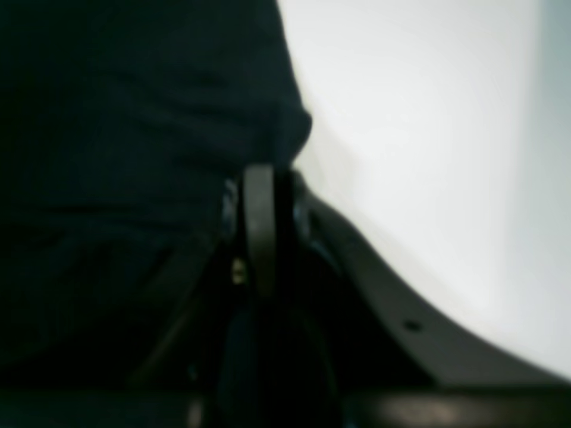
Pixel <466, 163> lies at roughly 141 mm from the camera.
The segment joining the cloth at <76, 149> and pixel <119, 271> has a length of 54 mm.
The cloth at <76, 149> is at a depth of 132 mm.
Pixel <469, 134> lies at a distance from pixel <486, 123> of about 9 mm.
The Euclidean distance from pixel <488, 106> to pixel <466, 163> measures 27 mm.
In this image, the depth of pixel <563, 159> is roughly 142 mm.
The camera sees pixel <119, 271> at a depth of 125 mm.
